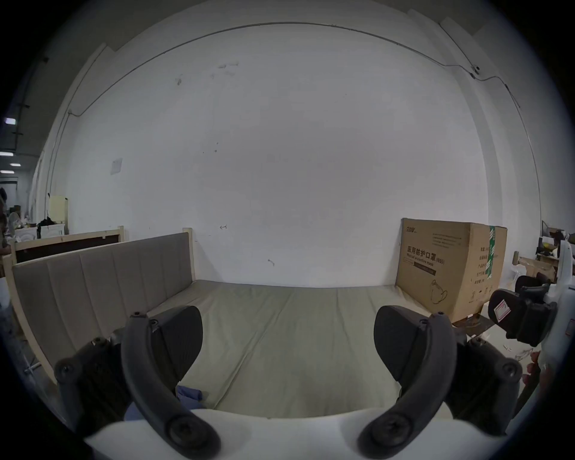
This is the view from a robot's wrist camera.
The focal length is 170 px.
- the spot at pixel [321, 269] distance from viewpoint: 110 cm.
- camera-to-spot at pixel [393, 110] distance: 96 cm.
- the spot at pixel [359, 126] camera range: 100 cm.
- the spot at pixel [398, 292] camera distance: 93 cm.
